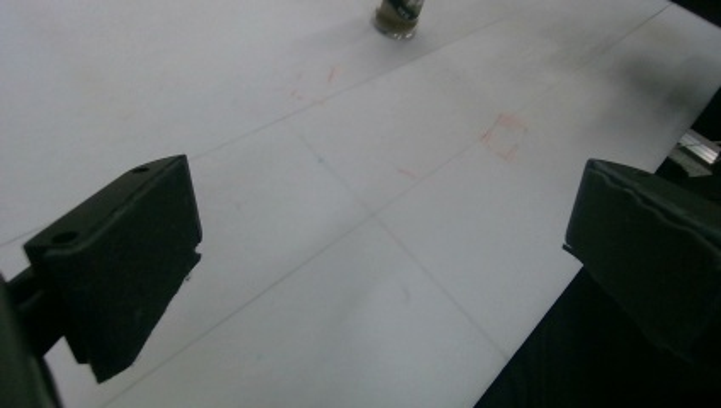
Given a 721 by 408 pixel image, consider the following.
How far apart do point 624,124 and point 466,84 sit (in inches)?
5.83

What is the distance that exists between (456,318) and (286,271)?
0.311ft

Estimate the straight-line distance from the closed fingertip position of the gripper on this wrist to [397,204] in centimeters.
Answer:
12.5

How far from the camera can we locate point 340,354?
0.584 ft

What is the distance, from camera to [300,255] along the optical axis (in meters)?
0.20

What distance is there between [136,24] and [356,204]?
8.53 inches

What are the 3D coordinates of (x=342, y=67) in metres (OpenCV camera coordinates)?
(-0.014, -0.108, 0.290)

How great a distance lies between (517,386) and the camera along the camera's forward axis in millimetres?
185

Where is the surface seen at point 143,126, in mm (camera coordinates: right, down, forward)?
(-133, -48, 225)

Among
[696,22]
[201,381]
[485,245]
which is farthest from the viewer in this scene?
[696,22]

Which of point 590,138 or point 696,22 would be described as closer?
point 590,138

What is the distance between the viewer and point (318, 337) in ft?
0.59

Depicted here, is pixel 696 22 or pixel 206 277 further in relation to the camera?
pixel 696 22

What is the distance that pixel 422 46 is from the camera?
1.069 ft

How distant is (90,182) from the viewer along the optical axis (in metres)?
0.20

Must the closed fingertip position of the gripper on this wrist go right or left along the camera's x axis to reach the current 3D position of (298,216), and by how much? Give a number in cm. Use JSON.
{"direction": "left", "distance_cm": 4.1}

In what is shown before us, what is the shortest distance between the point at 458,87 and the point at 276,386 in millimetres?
256

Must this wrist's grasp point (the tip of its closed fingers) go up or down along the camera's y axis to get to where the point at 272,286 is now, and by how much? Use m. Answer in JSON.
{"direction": "down", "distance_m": 0.047}

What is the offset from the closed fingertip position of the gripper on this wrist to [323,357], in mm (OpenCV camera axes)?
(-22, 78, 68)

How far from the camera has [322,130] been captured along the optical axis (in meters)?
0.25

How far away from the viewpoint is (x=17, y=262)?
17.1cm

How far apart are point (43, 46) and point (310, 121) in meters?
0.18

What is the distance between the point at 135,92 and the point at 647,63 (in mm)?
482

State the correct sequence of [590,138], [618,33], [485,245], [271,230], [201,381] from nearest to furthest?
[201,381]
[271,230]
[485,245]
[590,138]
[618,33]

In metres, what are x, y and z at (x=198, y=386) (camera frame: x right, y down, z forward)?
(-0.071, 0.079, 0.159)

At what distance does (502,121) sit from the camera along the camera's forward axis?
0.963ft

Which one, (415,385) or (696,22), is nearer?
(415,385)
